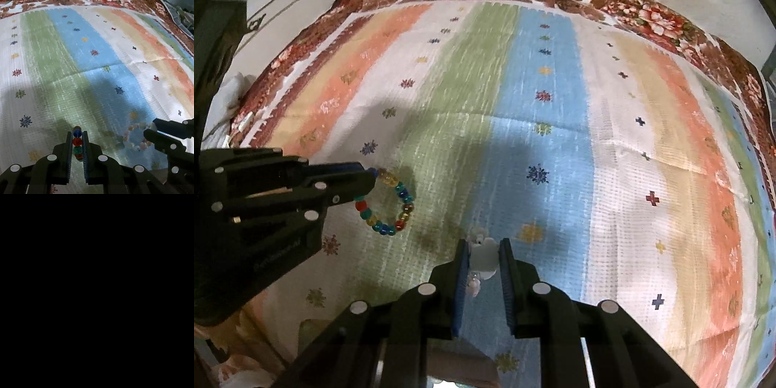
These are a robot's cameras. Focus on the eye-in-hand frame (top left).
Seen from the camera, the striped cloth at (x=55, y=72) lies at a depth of 9 inches.
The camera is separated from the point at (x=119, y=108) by 9 inches.
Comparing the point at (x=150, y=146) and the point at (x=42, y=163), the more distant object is the point at (x=150, y=146).
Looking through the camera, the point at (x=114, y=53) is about 12 inches away.
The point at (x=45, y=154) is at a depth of 6 inches.
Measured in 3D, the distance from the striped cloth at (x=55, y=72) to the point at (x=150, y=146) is 10 inches.
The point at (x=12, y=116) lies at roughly 7 inches from the camera.
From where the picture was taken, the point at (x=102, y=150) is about 7 inches away.
